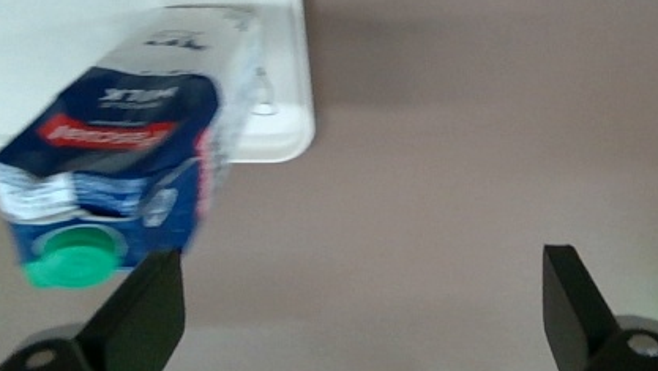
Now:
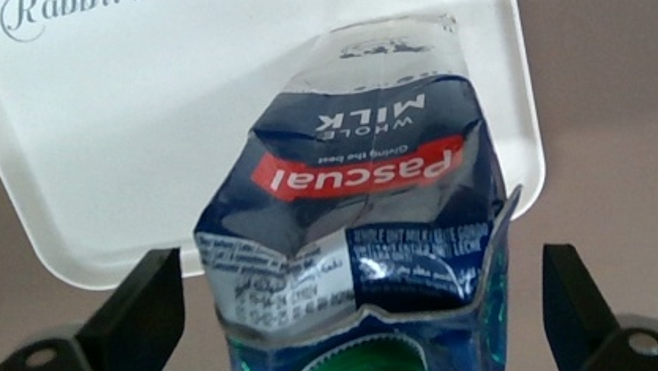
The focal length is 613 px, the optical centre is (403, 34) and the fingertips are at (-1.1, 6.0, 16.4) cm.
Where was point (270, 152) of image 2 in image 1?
[63, 112]
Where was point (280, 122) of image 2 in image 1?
[80, 91]
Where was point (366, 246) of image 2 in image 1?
[81, 181]
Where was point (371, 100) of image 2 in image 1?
[147, 83]
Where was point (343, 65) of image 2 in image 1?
[144, 50]
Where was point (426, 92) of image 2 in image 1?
[180, 85]
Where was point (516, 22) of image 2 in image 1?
[302, 25]
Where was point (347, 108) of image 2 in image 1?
[129, 86]
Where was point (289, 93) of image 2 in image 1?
[98, 68]
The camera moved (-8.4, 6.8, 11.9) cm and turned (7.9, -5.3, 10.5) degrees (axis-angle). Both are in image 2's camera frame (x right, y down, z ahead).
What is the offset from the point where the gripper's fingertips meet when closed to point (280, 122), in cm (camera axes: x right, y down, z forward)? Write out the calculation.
Same point in image 1: (80, 91)
Lens distortion: small
Corrected for the turn = (80, 91) rotated by (-7.9, 5.3, -10.5) degrees = (164, 226)
Disparity in x = 164 − 280 = -116 px
Pixels from centre = 164 − 403 = -239 px
Depth = (focal length × move right − pixels from centre × move ahead) / disparity = (613 × (-8.4) − (-239) × 11.9) / (-116) = (-5149.2 − (-2844.1)) / (-116) = -2305.1 / (-116) = 19.9 cm
Right of the camera = (x − centre x) × depth / focal length = (280 − 403) × 19.9 / 613 = -4.0 cm
Down from the camera = (y − centre y) × depth / focal length = (122 − 34) × 19.9 / 613 = 2.9 cm
Offset = (right, down, depth) − fingertips = (-4.0, 2.9, 19.9) − (-1.1, 6.0, 16.4) = (-2.9, -3.1, 3.5) cm
Between the fingers? no
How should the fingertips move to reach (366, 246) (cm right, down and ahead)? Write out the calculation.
Same point in image 1: (81, 181)
Lens distortion: small
Corrected for the turn = (81, 181) rotated by (-7.9, 5.3, -10.5) degrees = (176, 318)
Disparity in x = 176 − 366 = -190 px
Pixels from centre = 176 − 403 = -227 px
Depth = (focal length × move right − pixels from centre × move ahead) / disparity = (613 × (-8.4) − (-227) × 11.9) / (-190) = (-5149.2 − (-2701.3)) / (-190) = -2447.9 / (-190) = 12.9 cm
Right of the camera = (x − centre x) × depth / focal length = (366 − 403) × 12.9 / 613 = -0.8 cm
Down from the camera = (y − centre y) × depth / focal length = (246 − 34) × 12.9 / 613 = 4.5 cm
Offset = (right, down, depth) − fingertips = (-0.8, 4.5, 12.9) − (-1.1, 6.0, 16.4) = (0.3, -1.5, -3.5) cm
Between the fingers? no
